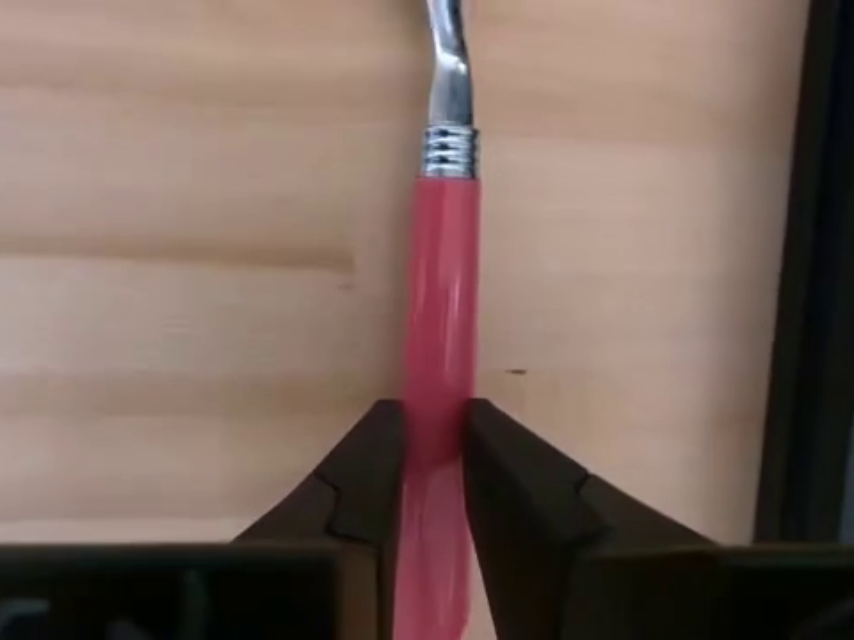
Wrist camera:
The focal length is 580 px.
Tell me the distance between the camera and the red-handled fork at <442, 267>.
96 millimetres.
